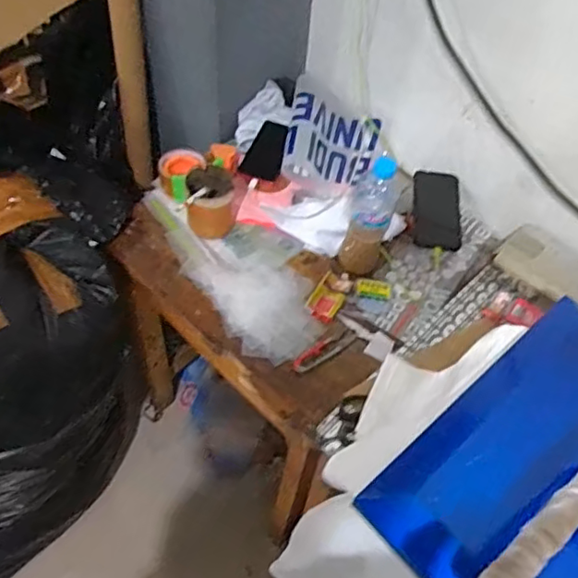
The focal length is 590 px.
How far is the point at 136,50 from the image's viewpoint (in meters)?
1.24

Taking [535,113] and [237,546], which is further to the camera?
[237,546]

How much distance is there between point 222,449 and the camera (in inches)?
62.35

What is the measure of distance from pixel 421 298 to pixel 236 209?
358 mm

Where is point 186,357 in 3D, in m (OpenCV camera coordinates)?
(-0.282, 0.188, 1.617)

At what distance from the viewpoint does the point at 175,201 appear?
1028 mm

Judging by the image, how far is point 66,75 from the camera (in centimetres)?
127.1

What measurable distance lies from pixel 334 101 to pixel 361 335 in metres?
0.49

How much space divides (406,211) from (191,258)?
0.40m

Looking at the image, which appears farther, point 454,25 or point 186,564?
point 186,564

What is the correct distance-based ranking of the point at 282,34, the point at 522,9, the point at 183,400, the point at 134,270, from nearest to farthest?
the point at 522,9, the point at 134,270, the point at 282,34, the point at 183,400

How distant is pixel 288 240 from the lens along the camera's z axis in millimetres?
1044

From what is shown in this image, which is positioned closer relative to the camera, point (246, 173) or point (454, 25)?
point (454, 25)

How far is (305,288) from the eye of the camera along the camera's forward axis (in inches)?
38.96

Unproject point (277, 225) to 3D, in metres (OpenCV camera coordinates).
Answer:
(-0.021, -0.112, 1.056)

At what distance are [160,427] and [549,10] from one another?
132.1cm

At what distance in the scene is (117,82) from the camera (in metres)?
1.31

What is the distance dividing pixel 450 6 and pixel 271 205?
1.386 feet

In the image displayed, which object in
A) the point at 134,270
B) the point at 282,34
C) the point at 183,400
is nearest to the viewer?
the point at 134,270

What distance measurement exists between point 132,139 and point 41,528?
2.985 ft

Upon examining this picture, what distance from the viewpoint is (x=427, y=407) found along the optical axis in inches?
28.56

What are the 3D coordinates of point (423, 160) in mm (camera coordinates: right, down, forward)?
(248, -238, 1103)

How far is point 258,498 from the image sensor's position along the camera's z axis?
59.83 inches
